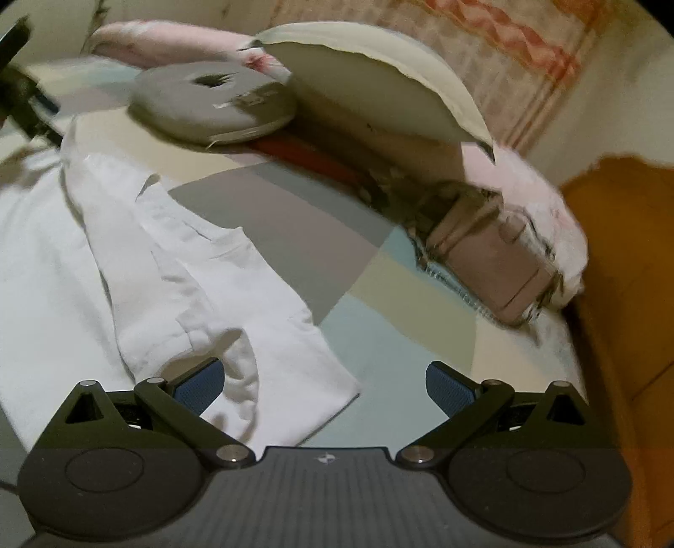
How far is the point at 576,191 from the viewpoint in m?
0.95

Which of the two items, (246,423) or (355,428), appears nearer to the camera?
(246,423)

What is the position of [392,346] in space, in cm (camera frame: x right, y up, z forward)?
(6.6, -5.6, 30.1)

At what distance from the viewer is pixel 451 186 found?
1.720 ft

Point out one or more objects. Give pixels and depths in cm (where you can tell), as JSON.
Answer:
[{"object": "orange wooden panel", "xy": [623, 261]}, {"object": "beige handbag", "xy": [493, 261], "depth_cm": 43.2}]

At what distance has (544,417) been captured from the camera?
0.197 ft

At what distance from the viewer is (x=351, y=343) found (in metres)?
0.28

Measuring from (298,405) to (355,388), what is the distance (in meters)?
0.05

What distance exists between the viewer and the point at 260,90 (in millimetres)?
505

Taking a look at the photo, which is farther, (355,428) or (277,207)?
(277,207)

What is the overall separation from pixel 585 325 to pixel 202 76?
3.161 ft

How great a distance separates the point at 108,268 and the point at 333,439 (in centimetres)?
21.8

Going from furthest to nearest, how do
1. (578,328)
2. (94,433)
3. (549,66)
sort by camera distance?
(549,66) → (578,328) → (94,433)

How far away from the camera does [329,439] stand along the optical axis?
0.20 m

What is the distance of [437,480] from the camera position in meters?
0.05

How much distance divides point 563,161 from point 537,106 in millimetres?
419

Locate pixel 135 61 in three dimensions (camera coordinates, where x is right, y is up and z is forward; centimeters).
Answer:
(-65.5, 78.0, 71.1)

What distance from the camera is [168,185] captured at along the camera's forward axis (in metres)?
0.34
